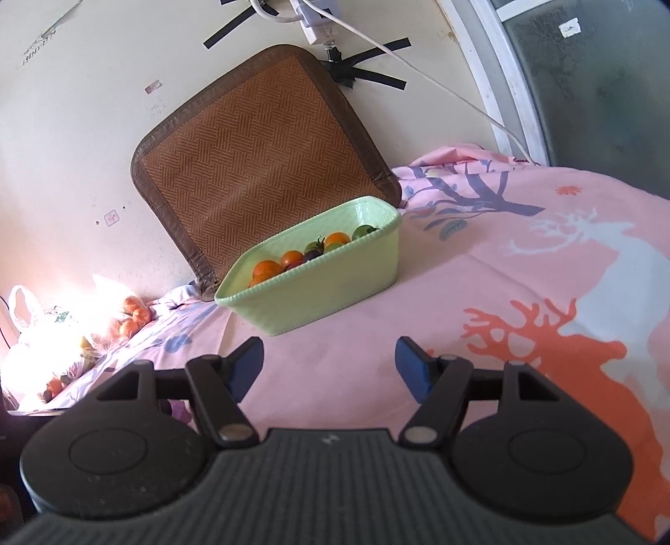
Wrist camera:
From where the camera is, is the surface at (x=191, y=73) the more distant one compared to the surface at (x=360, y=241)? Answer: yes
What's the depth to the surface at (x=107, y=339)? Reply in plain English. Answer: The distance between the lens and the surface at (x=107, y=339) is 45.1 centimeters.
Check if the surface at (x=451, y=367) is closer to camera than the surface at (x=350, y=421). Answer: yes
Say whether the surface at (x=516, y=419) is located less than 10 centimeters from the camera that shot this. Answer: yes
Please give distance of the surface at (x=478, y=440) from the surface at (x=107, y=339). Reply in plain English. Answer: Taking depth into account, the surface at (x=478, y=440) and the surface at (x=107, y=339) are 59.1 centimeters apart.
